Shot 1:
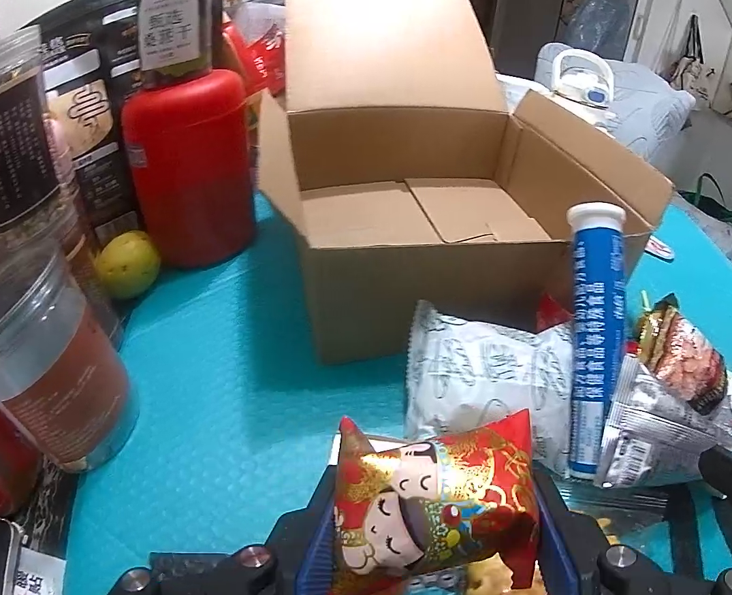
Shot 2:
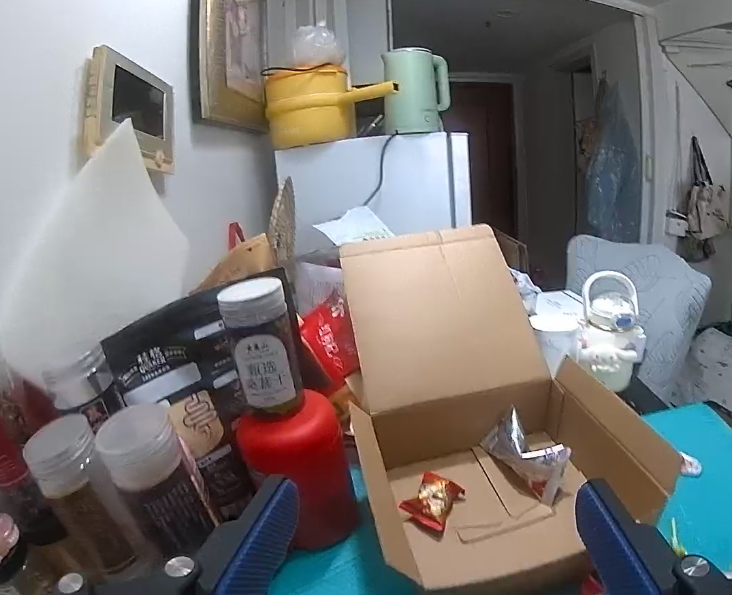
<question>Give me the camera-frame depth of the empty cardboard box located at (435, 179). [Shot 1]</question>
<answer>Looks like 44.4 centimetres.</answer>
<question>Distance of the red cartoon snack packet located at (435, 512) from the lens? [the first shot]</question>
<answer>It's 8.2 centimetres away.</answer>
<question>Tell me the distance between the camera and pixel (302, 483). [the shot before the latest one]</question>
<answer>The depth is 19.5 centimetres.</answer>
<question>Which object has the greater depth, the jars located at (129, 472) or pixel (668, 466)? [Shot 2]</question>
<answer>Pixel (668, 466) is further.</answer>
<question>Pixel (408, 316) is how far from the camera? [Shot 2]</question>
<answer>The camera is 52.1 centimetres from pixel (408, 316).</answer>
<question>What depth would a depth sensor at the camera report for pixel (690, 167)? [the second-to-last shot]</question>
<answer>That's 171.7 centimetres.</answer>
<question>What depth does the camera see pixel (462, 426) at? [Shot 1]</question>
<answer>It's about 18.5 centimetres away.</answer>
